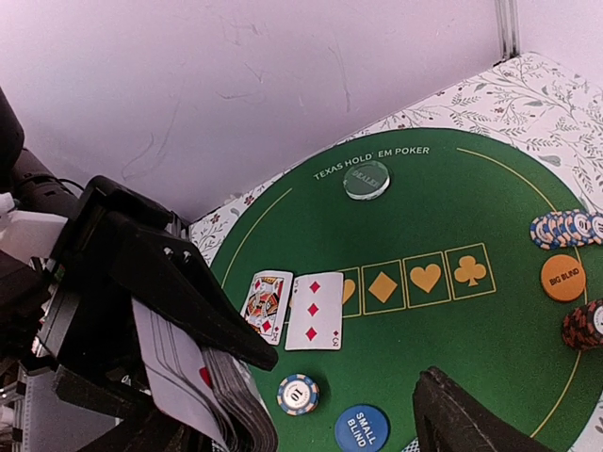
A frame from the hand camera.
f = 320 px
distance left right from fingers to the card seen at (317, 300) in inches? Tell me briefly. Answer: About 0.6 inches right, I think.
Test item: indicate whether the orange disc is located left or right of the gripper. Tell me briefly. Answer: The answer is right.
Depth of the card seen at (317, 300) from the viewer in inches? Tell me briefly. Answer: That's 13.1 inches.
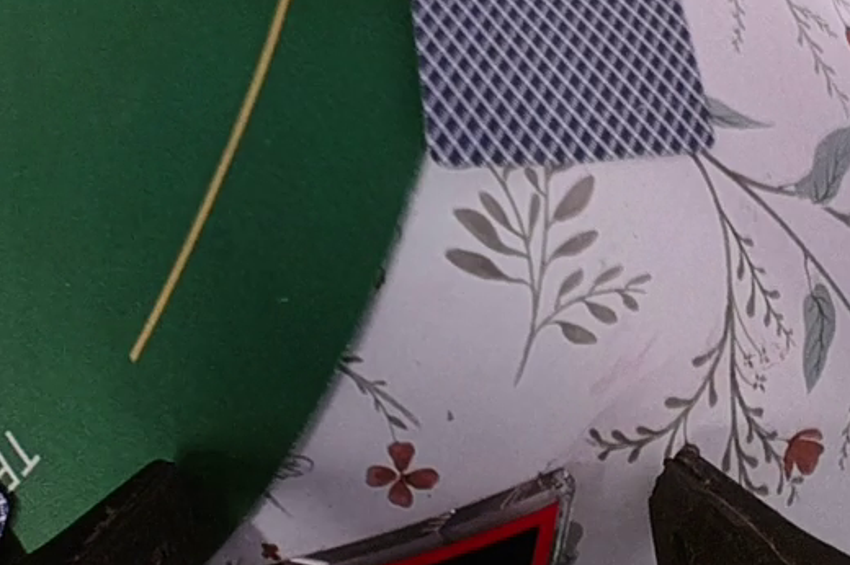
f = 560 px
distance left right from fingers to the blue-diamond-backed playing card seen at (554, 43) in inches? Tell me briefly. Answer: About 1.1 inches right, I think.
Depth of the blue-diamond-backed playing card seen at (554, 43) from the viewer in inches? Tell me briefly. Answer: That's 4.4 inches.
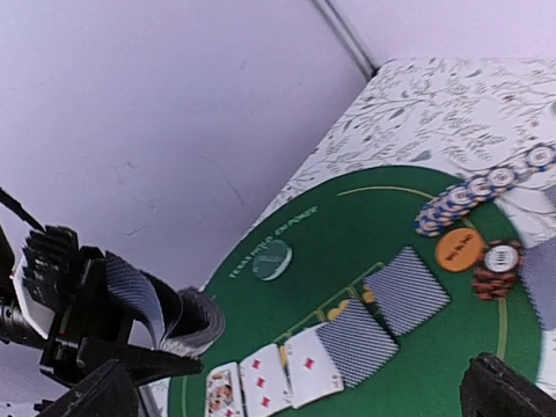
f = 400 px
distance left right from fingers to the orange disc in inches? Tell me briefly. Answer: About 6.5 inches right, I think.
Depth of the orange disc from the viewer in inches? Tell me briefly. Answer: That's 14.4 inches.
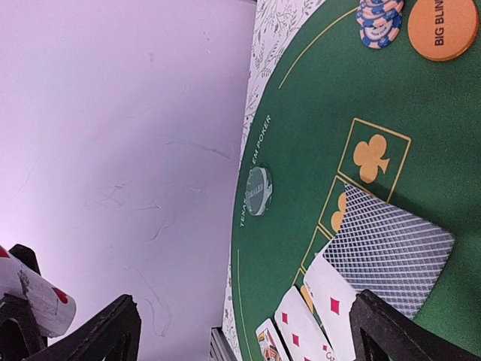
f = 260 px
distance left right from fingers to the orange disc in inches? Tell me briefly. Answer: About 4.2 inches right, I think.
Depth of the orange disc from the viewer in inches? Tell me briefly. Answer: That's 3.8 inches.
